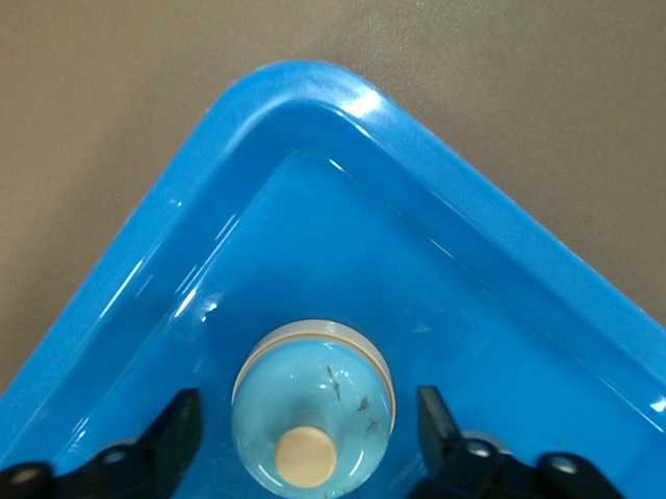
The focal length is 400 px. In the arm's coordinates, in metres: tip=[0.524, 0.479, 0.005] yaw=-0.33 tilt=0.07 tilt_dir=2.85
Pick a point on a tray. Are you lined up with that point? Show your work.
Tray: at (308, 203)
Where the gripper would land: (308, 397)
Offset right in the picture ≈ 0.001 m
Offset up in the picture ≈ 0.078 m
Picture right, in the arm's axes = (cos(yaw), sin(yaw)) = (cos(-0.33), sin(-0.33)) = (0.946, -0.324)
Picture up, in the arm's axes = (-sin(yaw), cos(yaw)) = (0.324, 0.946)
Move = offset right * picture right + offset up * picture up = 0.001 * (0.946, -0.324) + 0.078 * (0.324, 0.946) = (0.026, 0.073) m
Goal = tip + move = (0.524, 0.479) + (0.026, 0.073) = (0.550, 0.552) m
Distance to move = sqrt(0.026^2 + 0.073^2) = 0.077 m
Lined up (within 0.02 m)? 0.077 >= 0.02, so no
